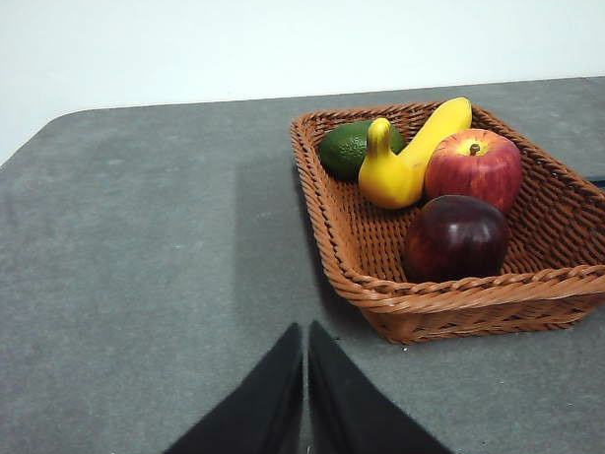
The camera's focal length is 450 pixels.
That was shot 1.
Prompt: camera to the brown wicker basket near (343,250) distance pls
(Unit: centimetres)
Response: It's about 25.2 cm away.

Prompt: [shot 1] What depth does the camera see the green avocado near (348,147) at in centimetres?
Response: The camera is 41.2 cm from the green avocado near (348,147).

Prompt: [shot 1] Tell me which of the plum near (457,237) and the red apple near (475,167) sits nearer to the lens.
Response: It's the plum.

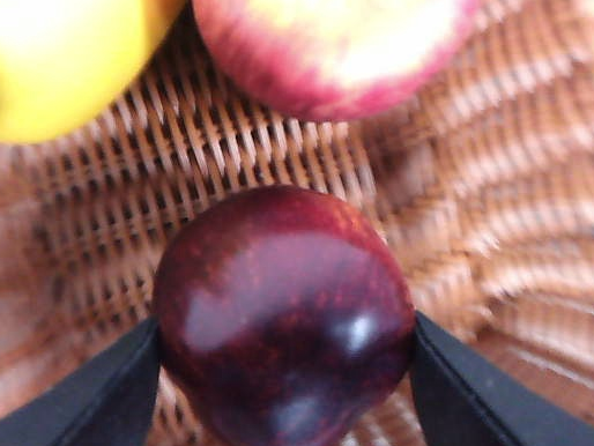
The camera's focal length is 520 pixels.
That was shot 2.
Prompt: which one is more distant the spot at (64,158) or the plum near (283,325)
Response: The spot at (64,158) is more distant.

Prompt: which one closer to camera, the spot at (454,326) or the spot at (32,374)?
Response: The spot at (32,374) is nearer.

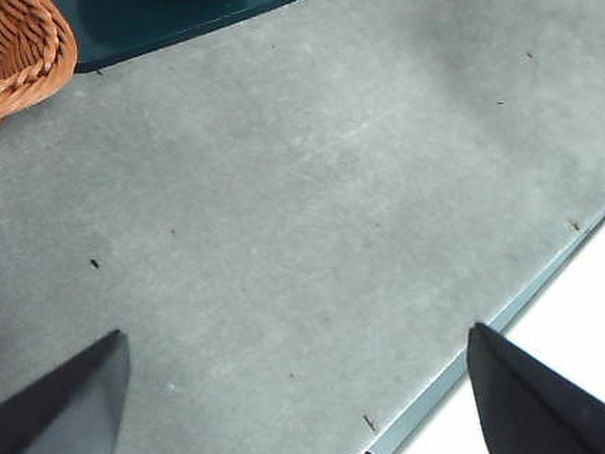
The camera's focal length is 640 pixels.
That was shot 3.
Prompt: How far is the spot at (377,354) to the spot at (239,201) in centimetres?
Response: That's roughly 11.4 cm.

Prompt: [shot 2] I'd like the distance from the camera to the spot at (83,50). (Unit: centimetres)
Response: Its depth is about 11.3 cm.

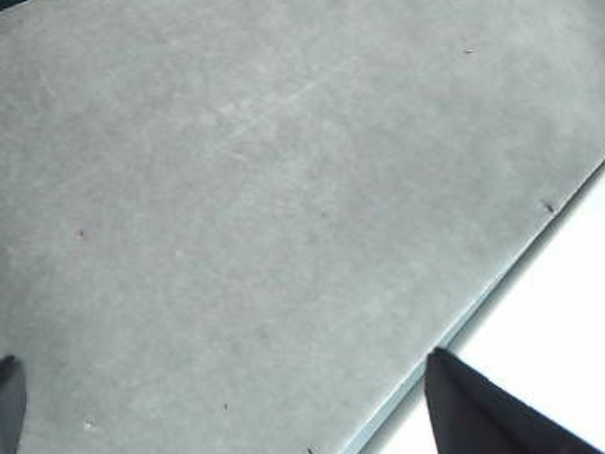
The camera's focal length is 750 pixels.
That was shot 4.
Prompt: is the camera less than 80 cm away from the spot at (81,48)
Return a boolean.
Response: true

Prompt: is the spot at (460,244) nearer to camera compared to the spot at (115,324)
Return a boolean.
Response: false

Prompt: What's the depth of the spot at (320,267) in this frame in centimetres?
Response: Around 37.4 cm.

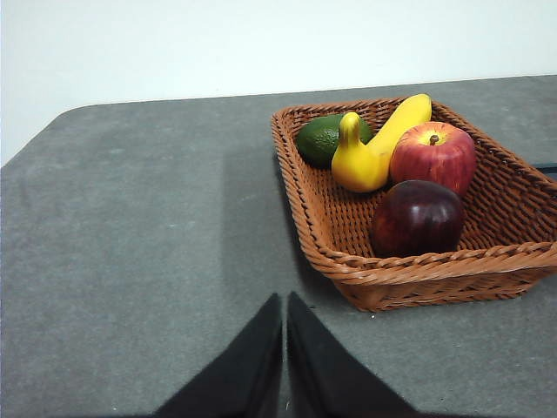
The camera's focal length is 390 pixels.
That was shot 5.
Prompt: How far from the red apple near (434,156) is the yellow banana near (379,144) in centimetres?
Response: ~6.6 cm

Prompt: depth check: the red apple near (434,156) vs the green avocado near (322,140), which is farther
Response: The green avocado, it's more distant.

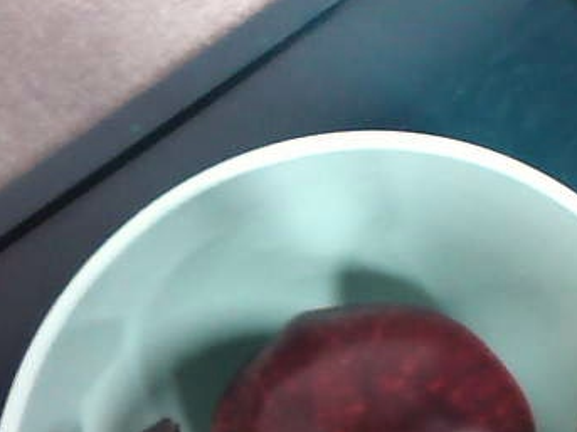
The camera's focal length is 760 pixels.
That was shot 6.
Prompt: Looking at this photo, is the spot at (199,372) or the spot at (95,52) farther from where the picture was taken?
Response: The spot at (95,52), it's more distant.

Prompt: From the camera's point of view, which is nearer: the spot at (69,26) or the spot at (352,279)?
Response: The spot at (352,279), I think.

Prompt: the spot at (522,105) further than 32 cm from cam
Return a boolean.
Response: false

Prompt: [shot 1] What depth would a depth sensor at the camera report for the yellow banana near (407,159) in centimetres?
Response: The camera is 36.2 cm from the yellow banana near (407,159).

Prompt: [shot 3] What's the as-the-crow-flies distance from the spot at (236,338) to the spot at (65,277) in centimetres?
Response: I get 8.8 cm.

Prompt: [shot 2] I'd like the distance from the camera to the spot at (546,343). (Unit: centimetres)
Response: Estimated at 16.1 cm.

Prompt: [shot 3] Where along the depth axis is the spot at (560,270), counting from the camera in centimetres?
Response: Looks like 43.0 cm.

